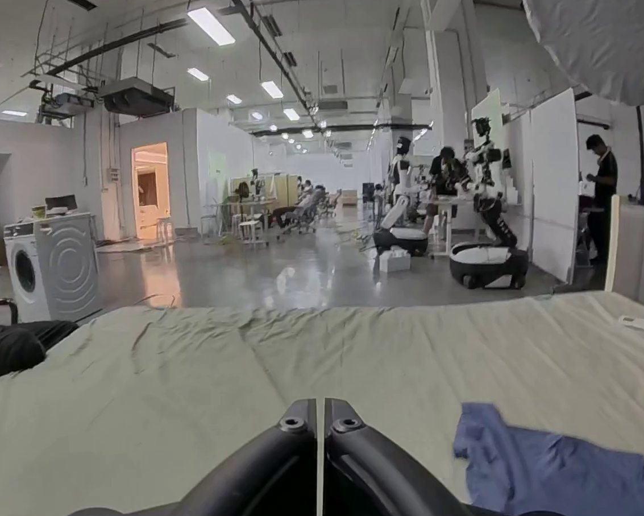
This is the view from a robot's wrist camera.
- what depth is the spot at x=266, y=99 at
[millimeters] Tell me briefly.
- The spot at x=266, y=99 is at a depth of 7371 millimeters.
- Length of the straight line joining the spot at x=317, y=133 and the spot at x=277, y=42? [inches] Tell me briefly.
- Taking depth into account, the spot at x=317, y=133 and the spot at x=277, y=42 are 94.4 inches apart.
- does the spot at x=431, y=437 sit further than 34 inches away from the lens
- No
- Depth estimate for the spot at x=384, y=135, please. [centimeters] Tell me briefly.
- The range from the camera to the spot at x=384, y=135 is 701.6 centimeters.
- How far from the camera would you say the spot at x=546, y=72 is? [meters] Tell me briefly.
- From where the picture was taken, the spot at x=546, y=72 is about 5.528 meters away.
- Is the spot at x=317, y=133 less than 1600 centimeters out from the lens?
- Yes
